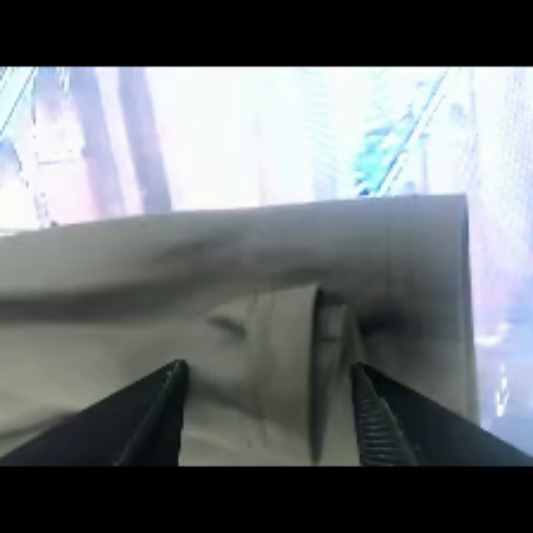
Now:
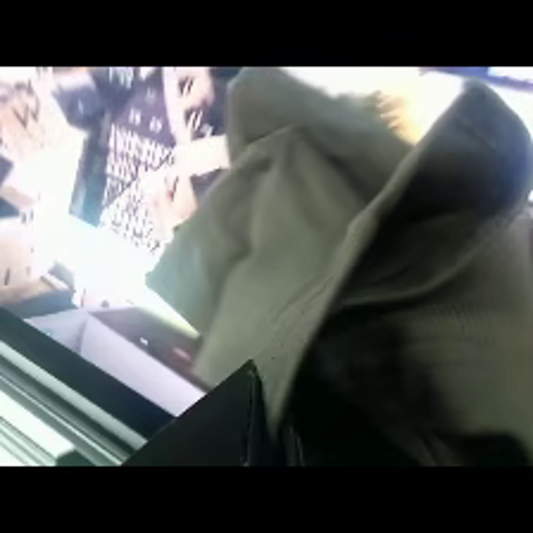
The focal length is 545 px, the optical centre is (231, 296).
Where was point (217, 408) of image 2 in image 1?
on the gripper
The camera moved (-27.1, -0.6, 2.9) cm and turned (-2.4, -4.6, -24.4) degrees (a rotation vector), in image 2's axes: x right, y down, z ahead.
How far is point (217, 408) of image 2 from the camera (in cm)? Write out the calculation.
In image 1: it moves with the camera, so can't triangulate
Depth ≈ 12.7 cm
